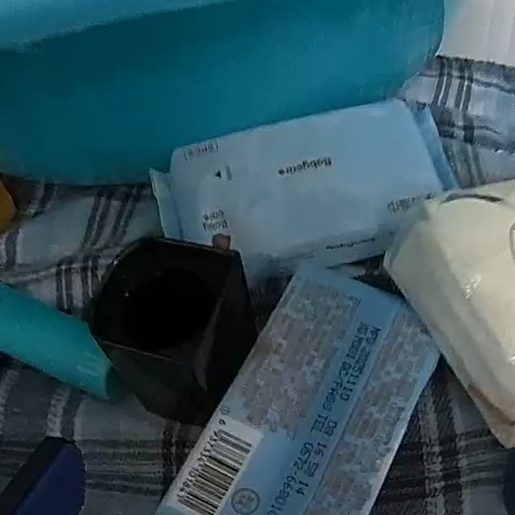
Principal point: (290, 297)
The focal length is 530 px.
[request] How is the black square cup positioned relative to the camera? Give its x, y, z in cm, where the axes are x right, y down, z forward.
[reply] (-2.8, 0.7, 12.5)
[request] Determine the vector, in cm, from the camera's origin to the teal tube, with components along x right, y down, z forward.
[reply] (-7.6, 1.1, 14.0)
